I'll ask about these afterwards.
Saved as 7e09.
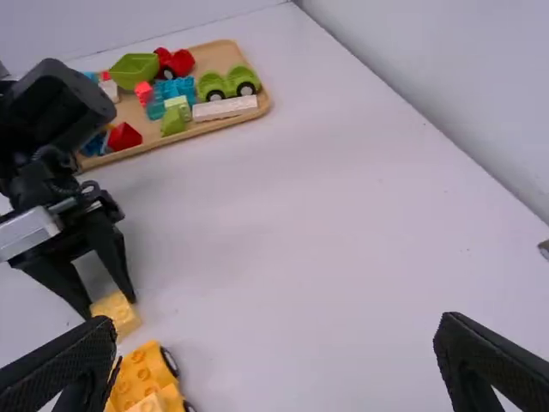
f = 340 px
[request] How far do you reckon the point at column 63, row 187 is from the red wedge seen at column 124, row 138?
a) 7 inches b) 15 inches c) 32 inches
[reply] a
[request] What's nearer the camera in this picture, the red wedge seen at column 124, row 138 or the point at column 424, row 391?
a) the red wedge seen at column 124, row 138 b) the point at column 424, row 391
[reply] b
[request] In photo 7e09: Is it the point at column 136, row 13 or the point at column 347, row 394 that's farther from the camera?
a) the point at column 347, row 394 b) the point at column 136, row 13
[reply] b
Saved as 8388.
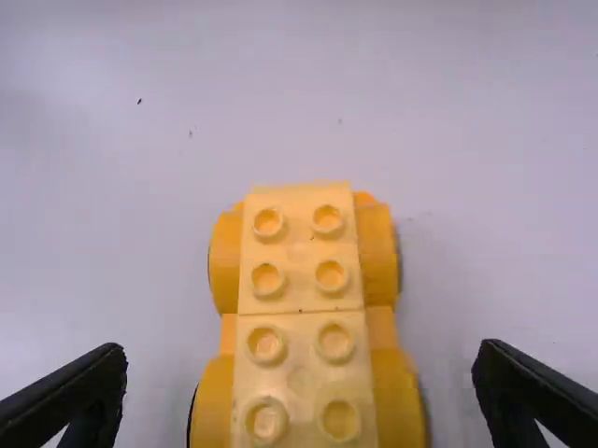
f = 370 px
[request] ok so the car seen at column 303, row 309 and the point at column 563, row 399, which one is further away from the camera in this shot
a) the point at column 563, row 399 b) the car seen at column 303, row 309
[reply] b
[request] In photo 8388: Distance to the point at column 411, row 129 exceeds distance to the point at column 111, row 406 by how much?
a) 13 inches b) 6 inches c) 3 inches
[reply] c
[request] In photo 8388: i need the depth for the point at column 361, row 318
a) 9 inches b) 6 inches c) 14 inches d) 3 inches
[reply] d
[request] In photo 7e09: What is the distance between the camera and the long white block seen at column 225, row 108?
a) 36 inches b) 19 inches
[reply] b
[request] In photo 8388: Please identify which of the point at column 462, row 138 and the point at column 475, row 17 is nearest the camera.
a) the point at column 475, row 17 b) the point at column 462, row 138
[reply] b
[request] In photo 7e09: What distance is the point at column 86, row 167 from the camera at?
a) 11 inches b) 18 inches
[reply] b
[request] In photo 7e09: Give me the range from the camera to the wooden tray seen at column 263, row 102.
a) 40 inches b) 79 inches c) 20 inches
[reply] c
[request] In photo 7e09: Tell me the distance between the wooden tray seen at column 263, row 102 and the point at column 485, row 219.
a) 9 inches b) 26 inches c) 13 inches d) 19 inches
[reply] c
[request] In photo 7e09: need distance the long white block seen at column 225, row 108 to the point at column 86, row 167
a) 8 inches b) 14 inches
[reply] a
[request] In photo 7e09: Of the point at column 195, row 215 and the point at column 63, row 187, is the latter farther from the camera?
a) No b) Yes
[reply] a
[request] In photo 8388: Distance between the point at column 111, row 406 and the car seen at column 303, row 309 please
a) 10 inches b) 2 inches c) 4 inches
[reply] b
